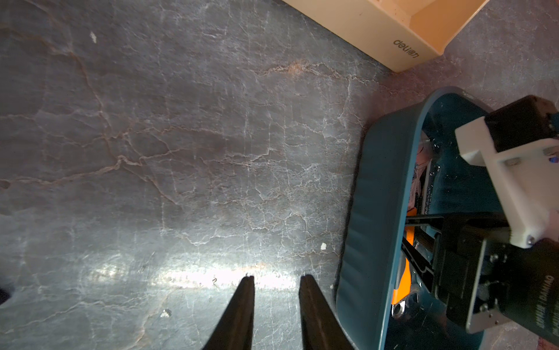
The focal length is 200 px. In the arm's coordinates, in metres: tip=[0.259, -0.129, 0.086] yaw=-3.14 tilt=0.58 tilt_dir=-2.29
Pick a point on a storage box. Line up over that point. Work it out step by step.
Storage box: pixel (402, 32)
Going straight down, the gripper lands at: (241, 233)
Offset right in the picture ≈ 0.127 m
Offset up in the picture ≈ 0.159 m
Picture right, in the arm's axes = (cos(yaw), sin(yaw)) = (cos(-3.14), sin(-3.14)) = (-1.000, -0.002)
Picture up, in the arm's axes = (-sin(yaw), cos(yaw)) = (0.002, -1.000)
Move = offset right × picture right + offset up × picture up = 0.127 × (-1.000, -0.002) + 0.159 × (0.002, -1.000) = (-0.127, -0.159) m
Goal = tip + move = (0.259, -0.129) + (-0.127, -0.159) = (0.132, -0.288) m
Distance to move = √((-0.127)² + (-0.159)²) = 0.203 m
Lined up before the move (within 0.02 m)? 0.203 ≥ 0.02, so no
